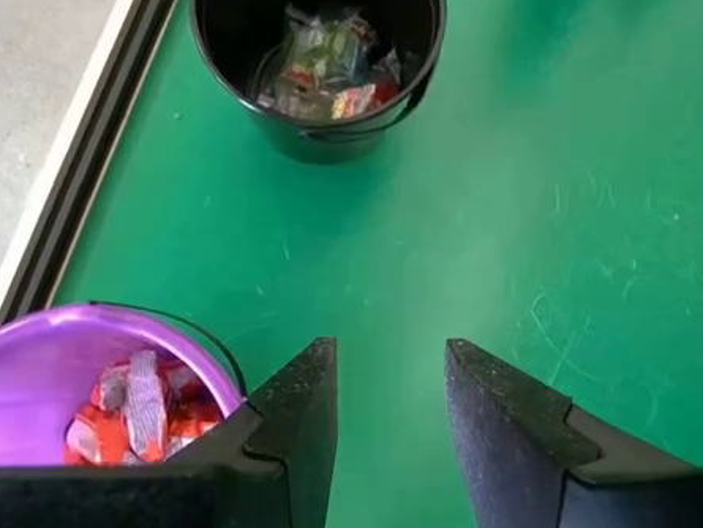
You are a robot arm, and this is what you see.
Prompt: Find the real distance, not the image one, between the surface at (702,29) and the surface at (632,111).
1) 0.215 metres
2) 0.472 metres
3) 0.098 metres
4) 1.036 metres
Response: 3

Prompt: how far apart the surface at (294,79) and the surface at (602,11)
1) 0.097 metres
2) 0.059 metres
3) 0.264 metres
4) 0.160 metres
Response: 3

Prompt: What's the z-distance of the surface at (702,29) from the camera?
1) 0.425 metres
2) 0.746 metres
Response: 1

Prompt: Length of the straight line joining the surface at (168,266) and the surface at (368,484)?
1) 0.217 metres
2) 0.667 metres
3) 0.380 metres
4) 1.171 metres
Response: 1

Prompt: Is the surface at (294,79) less than 0.2 metres out from the lens?
1) No
2) Yes
Response: 1

Prompt: Is the surface at (368,484) nearer the camera than the surface at (602,11), or is it the reverse?
1) the surface at (368,484)
2) the surface at (602,11)
Response: 1

Prompt: Need depth of the surface at (632,111) from the camera.
1) 0.221 metres
2) 0.771 metres
3) 1.443 metres
4) 0.412 metres
Response: 4

Prompt: How far does the surface at (168,266) lie from the point of view of this shot?
1) 0.606 metres
2) 0.381 metres
3) 0.240 metres
4) 0.962 metres
Response: 2

